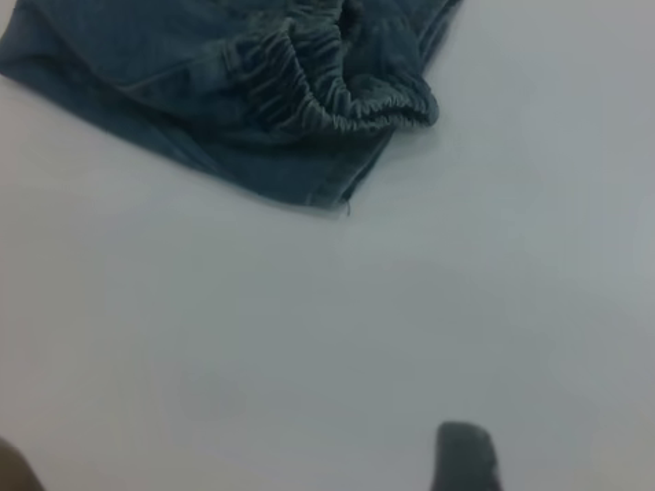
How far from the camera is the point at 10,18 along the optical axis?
0.619 meters

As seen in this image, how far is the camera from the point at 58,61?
1.831ft

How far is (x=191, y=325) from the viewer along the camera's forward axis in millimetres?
471

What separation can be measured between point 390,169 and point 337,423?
17.1cm

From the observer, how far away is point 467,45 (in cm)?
58.5

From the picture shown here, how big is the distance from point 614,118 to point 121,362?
344mm

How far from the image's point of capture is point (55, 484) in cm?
42.4

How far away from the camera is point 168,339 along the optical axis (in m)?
0.467

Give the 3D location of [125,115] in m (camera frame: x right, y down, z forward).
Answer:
(-0.129, -0.083, 0.544)

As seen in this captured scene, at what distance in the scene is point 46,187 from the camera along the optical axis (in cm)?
52.9

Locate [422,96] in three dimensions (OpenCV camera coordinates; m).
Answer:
(0.058, -0.092, 0.513)

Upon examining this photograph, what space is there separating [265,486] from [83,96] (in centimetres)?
28.7

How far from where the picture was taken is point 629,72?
0.566 metres

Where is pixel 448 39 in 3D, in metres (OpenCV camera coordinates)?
(0.085, -0.146, 0.591)

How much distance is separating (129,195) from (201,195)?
0.144 ft

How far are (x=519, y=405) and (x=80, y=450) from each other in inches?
8.96

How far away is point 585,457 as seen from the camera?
41.9 cm

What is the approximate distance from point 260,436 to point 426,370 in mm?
95
